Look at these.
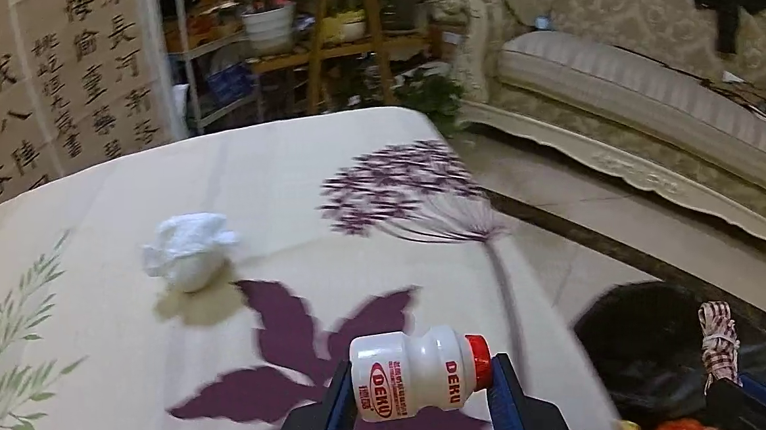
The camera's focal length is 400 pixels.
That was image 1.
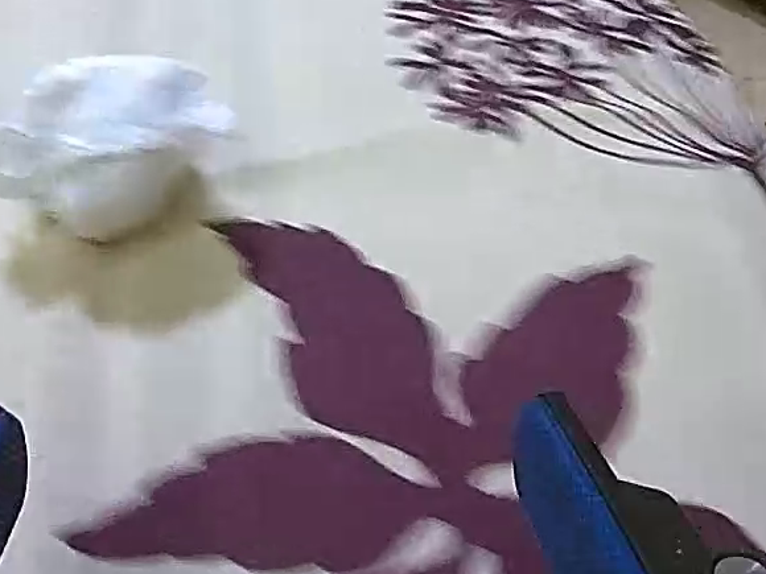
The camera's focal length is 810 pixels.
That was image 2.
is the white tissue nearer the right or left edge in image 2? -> left
